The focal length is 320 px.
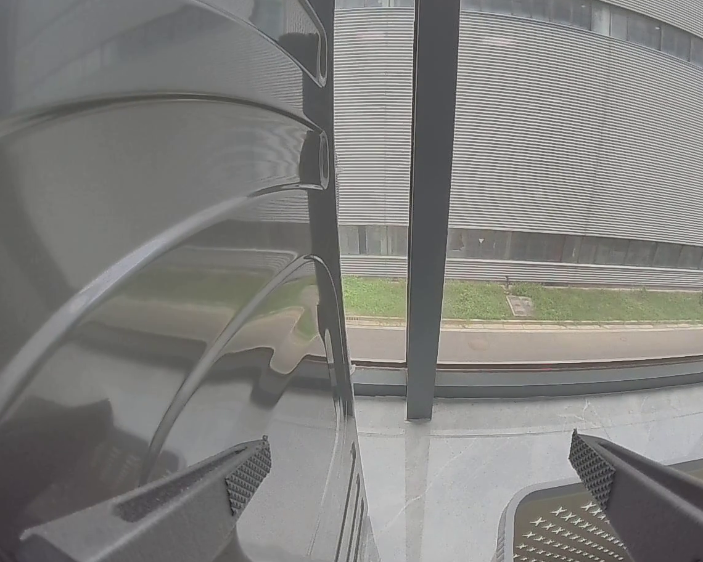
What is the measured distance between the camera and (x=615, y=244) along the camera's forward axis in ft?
2.104

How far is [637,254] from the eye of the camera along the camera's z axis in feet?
2.085

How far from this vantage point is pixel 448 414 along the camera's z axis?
778 millimetres

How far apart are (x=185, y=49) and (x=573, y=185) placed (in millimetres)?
778

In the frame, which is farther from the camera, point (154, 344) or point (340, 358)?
point (340, 358)

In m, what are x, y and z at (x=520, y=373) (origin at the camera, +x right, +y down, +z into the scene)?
(0.473, 0.270, 0.813)

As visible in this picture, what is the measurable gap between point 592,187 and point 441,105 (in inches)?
17.28

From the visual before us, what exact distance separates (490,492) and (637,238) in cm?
72.8

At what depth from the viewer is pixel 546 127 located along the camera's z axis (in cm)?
57.2

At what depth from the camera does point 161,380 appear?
0.329 feet

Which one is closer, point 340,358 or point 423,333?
point 340,358

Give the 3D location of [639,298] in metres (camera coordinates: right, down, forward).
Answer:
(0.807, 0.051, 0.683)

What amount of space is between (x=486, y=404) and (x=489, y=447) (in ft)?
0.474

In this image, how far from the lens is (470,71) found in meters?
0.562

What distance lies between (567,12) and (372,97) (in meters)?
0.469

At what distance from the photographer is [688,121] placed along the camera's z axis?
46.0 centimetres

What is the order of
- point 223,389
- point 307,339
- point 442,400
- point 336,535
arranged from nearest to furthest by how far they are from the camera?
point 223,389 < point 307,339 < point 336,535 < point 442,400

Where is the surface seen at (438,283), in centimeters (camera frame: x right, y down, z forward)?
(16.7, 0.4, 60.4)

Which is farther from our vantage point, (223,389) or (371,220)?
(371,220)

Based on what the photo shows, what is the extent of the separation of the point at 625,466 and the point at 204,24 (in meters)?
0.198

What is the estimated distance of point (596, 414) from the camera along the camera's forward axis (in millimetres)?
679

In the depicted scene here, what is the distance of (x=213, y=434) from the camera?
12.6cm

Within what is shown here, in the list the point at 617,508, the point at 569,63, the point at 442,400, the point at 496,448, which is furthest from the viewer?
the point at 442,400
